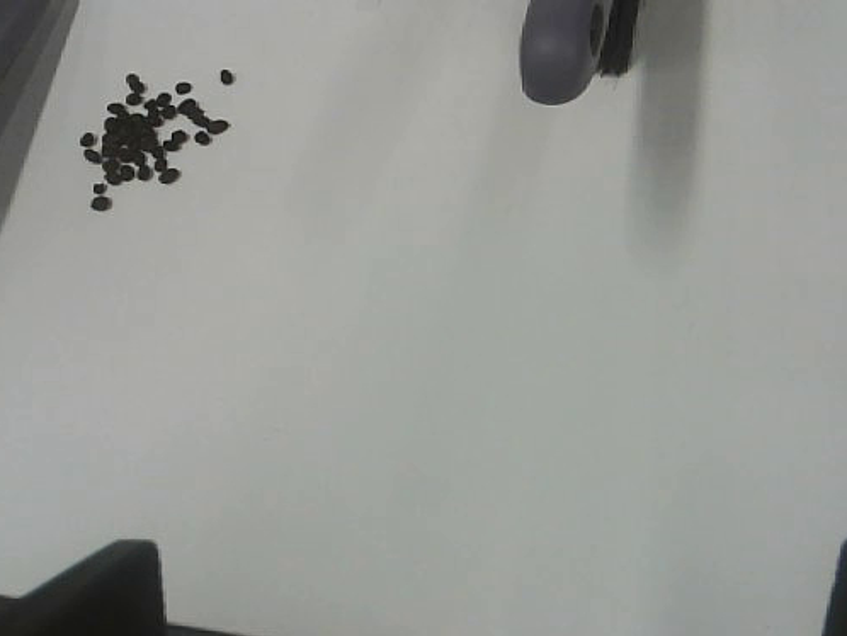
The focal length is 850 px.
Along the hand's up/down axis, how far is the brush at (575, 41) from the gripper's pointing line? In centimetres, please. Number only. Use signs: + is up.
7.6

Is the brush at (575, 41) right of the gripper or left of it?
right

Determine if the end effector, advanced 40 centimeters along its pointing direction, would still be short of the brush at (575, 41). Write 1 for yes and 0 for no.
0

